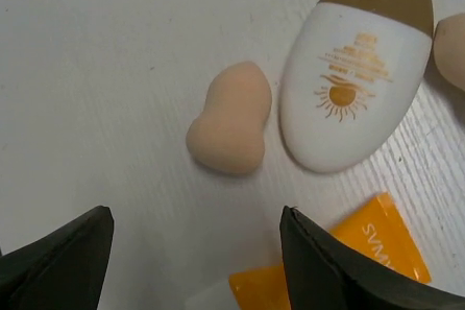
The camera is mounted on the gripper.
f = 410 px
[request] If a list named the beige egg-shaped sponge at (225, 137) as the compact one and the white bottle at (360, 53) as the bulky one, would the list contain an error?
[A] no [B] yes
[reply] A
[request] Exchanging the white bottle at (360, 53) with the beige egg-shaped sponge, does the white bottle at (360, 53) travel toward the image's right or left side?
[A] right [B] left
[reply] B
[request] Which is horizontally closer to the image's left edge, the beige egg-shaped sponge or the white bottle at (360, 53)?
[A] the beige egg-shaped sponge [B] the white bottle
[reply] A
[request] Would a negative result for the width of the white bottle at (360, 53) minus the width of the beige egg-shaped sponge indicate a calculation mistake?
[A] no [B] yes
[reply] B
